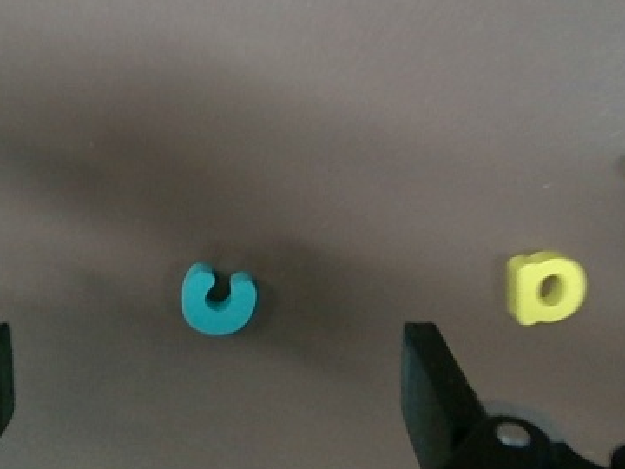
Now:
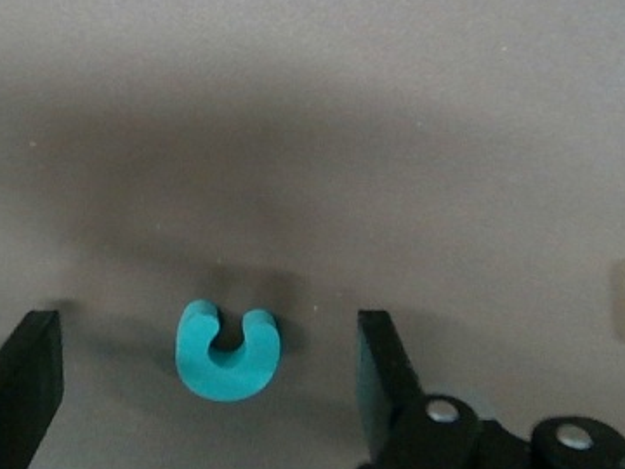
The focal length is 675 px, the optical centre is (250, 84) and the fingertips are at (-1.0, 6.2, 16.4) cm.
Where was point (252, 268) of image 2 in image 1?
[241, 239]
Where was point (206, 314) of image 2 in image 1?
[205, 272]
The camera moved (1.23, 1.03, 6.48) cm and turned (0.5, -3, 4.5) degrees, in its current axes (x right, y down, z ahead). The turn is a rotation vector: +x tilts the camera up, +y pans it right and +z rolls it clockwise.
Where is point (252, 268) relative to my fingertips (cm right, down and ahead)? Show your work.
In image 1: (241, 239)
Lens distortion: small
Corrected for the turn = (241, 239) rotated by (-0.5, 3, -4.5) degrees = (289, 244)
Parallax in x = 289 - 252 = 37 px
Pixels from centre = 289 - 250 = 39 px
Depth = (focal length * move right - pixels from centre * move ahead) / parallax = (675 * 1.23 - 39 * 6.48) / 37 = (830.25 - 252.72) / 37 = 577.53 / 37 = 15.6 cm
Right of the camera = (x - centre x) * depth / focal length = (252 - 250) * 15.6 / 675 = 0.0 cm
Down from the camera = (y - centre y) * depth / focal length = (268 - 84) * 15.6 / 675 = 4.3 cm
From the fingertips = (right, down, depth) - fingertips = (0.0, 4.3, 15.6) - (-1.0, 6.2, 16.4) = (1.0, -1.9, -0.8) cm
Would the fingertips close on that exact spot? no
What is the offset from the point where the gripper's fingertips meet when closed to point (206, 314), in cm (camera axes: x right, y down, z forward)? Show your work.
In image 1: (205, 272)
Lens distortion: small
Corrected for the turn = (205, 272) rotated by (-0.5, 3, -4.5) degrees = (255, 280)
Parallax in x = 255 - 206 = 49 px
Pixels from centre = 255 - 250 = 5 px
Depth = (focal length * move right - pixels from centre * move ahead) / parallax = (675 * 1.23 - 5 * 6.48) / 49 = (830.25 - 32.4) / 49 = 797.85 / 49 = 16.3 cm
Right of the camera = (x - centre x) * depth / focal length = (206 - 250) * 16.3 / 675 = -1.1 cm
Down from the camera = (y - centre y) * depth / focal length = (314 - 84) * 16.3 / 675 = 5.6 cm
From the fingertips = (right, down, depth) - fingertips = (-1.1, 5.6, 16.3) - (-1.0, 6.2, 16.4) = (-0.1, -0.6, -0.1) cm
Would the fingertips close on that exact spot? yes
